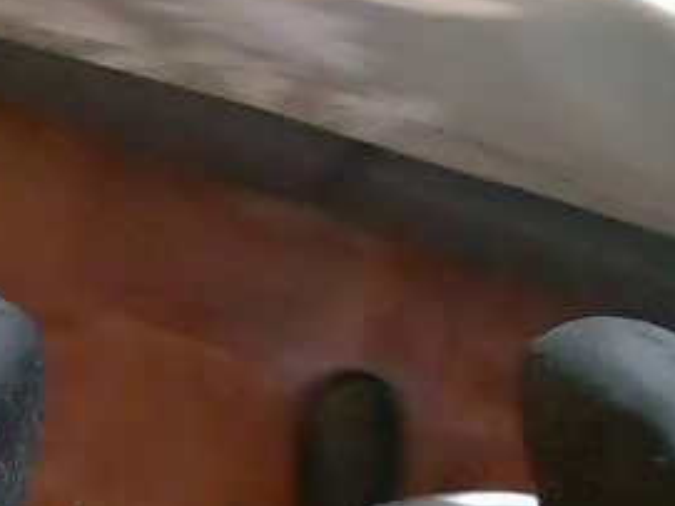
Input: Which sits in front relative to the camera, the surface at (295, 93) or the surface at (606, 332)?
Output: The surface at (606, 332) is the nearer one.
Input: Which sits in front relative to the camera, the surface at (596, 120) or the surface at (143, 497)?
Output: The surface at (596, 120) is the nearer one.
Input: Which sits in front relative to the camera, the surface at (459, 23) or the surface at (526, 130)?
Output: The surface at (459, 23) is the nearer one.
